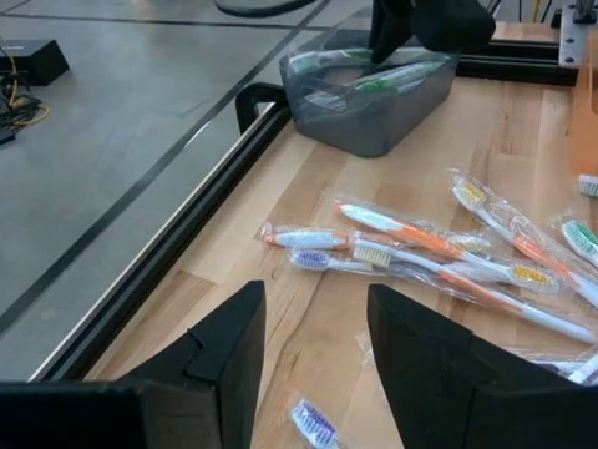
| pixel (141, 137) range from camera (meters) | 2.13 |
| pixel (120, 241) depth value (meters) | 1.61 |
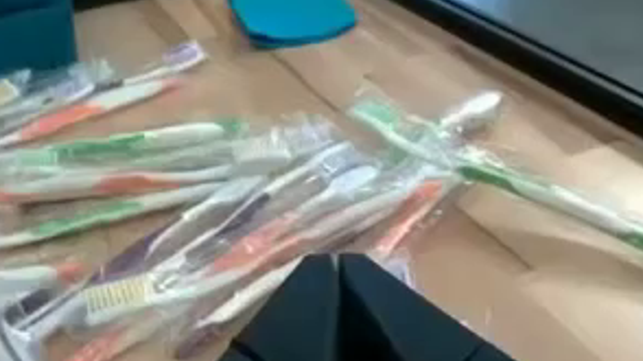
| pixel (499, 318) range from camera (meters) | 0.31 |
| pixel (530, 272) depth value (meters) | 0.33 |
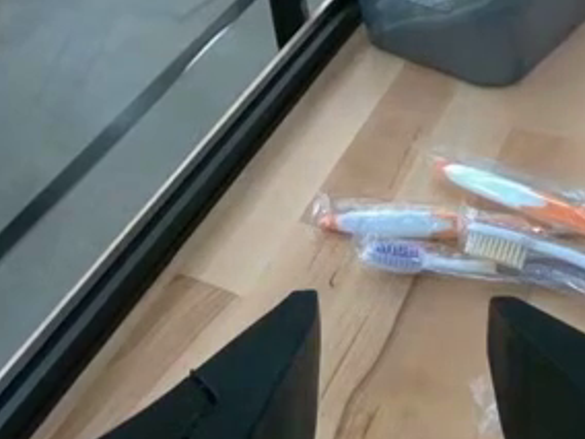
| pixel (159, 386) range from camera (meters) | 0.32 |
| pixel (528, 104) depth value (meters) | 0.40 |
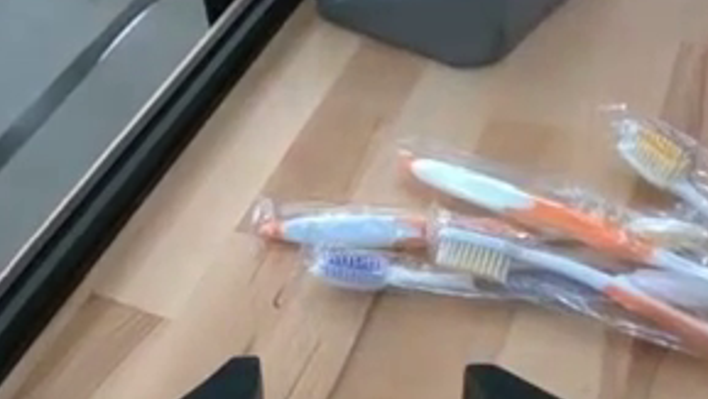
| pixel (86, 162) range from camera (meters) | 1.74 |
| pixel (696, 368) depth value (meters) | 0.29 |
